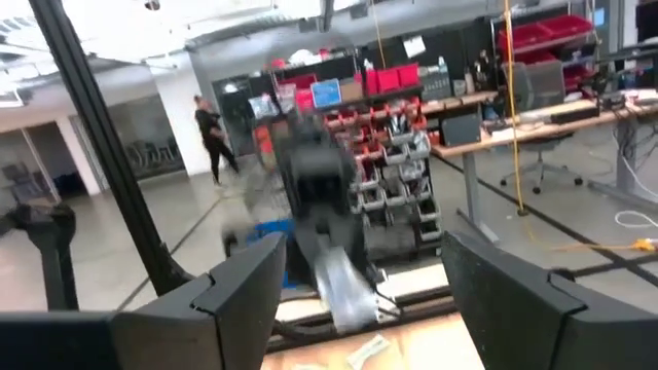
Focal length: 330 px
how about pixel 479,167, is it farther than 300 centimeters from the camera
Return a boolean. true
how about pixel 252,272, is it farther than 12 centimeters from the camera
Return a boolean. false
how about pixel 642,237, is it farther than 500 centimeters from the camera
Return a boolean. false
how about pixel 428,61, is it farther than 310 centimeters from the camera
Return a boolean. true
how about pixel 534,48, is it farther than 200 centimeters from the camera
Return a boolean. true
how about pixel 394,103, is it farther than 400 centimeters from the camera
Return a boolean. false
